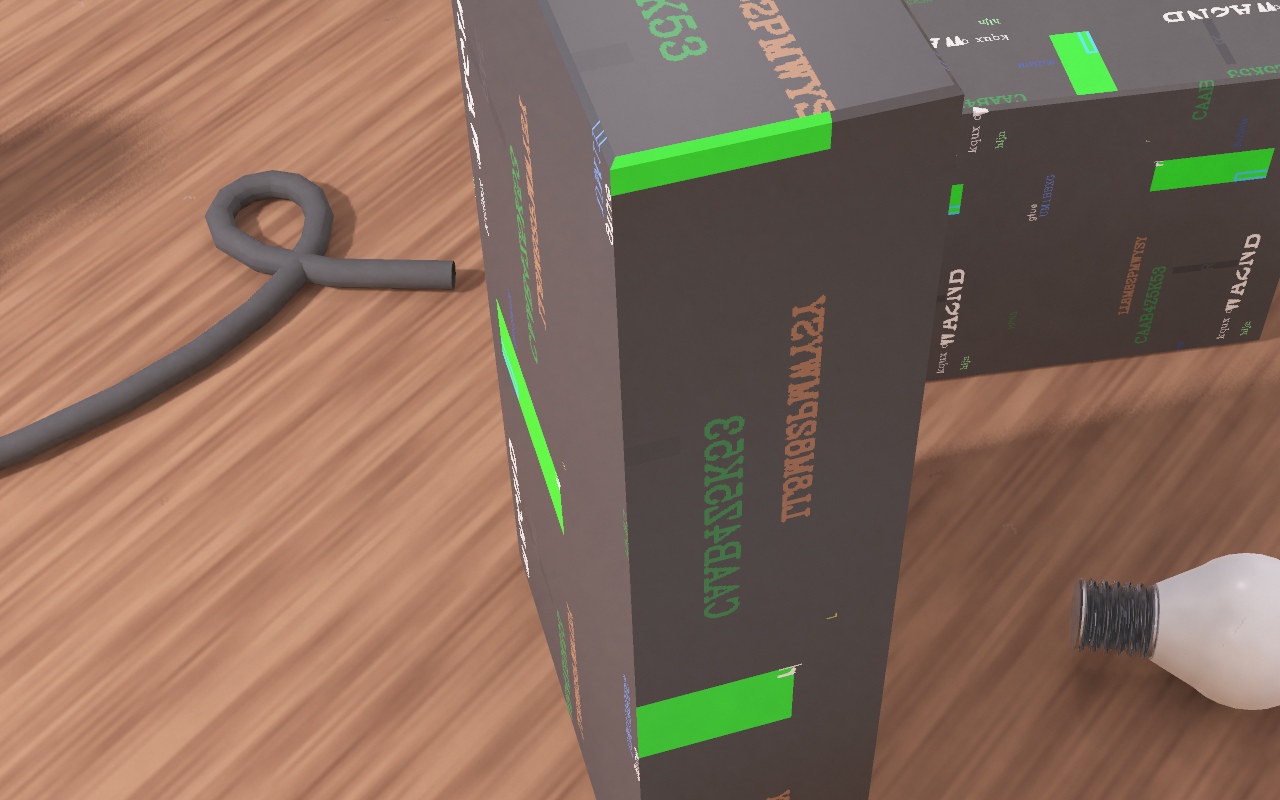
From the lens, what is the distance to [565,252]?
217mm

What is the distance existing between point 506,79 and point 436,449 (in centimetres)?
16.7

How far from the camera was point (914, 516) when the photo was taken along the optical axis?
1.226 feet

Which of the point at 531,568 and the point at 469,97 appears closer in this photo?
the point at 469,97

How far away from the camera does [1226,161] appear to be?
360mm

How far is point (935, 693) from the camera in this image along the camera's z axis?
1.135ft

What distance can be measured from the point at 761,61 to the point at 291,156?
0.284 m

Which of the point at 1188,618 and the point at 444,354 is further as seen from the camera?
the point at 444,354

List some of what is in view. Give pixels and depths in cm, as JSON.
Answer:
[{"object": "bulb", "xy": [1194, 626], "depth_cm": 32.8}]

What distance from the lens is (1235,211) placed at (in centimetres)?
37.1

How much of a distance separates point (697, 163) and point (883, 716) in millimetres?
187

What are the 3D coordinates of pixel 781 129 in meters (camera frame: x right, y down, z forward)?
(0.014, -0.026, 0.180)

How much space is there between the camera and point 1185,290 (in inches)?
15.23

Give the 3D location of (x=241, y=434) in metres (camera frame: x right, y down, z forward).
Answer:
(-0.085, 0.007, 0.393)

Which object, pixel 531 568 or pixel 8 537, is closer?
pixel 531 568

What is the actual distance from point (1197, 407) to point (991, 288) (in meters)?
0.054

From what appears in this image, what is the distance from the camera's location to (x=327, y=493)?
15.02 inches

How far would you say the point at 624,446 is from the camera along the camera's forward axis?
208 millimetres
